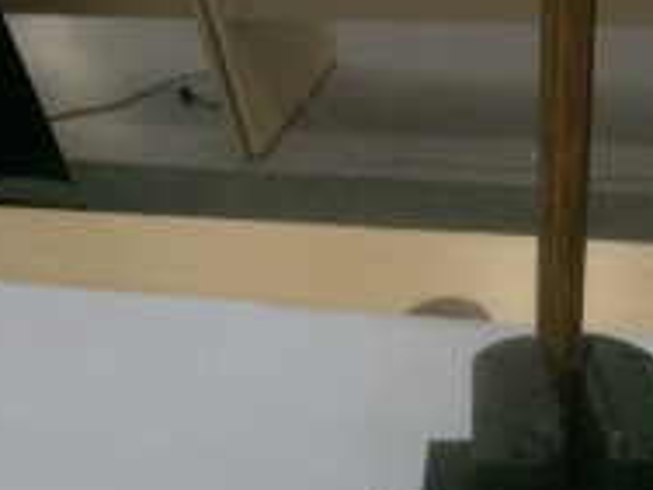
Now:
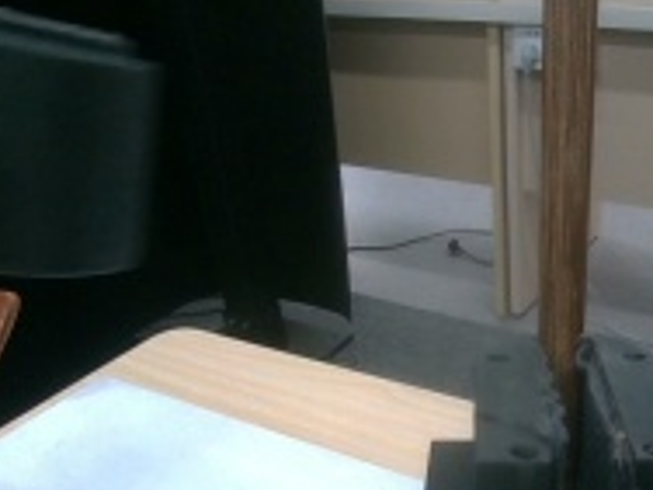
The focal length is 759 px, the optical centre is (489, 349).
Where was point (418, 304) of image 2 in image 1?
[153, 160]
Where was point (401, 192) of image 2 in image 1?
[120, 43]
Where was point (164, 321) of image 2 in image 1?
out of view
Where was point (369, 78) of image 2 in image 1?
out of view
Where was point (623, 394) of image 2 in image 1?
on the gripper
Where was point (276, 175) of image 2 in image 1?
out of view
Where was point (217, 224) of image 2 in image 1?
out of view
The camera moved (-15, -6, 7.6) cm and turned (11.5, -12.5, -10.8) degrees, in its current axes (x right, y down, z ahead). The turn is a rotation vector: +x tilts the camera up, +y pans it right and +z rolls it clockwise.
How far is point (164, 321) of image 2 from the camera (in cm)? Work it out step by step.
Same point in image 1: out of view, so can't triangulate
Depth by eye: about 163.9 cm
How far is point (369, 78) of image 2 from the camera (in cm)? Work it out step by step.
Same point in image 1: out of view, so can't triangulate
Depth by eye: about 174.1 cm
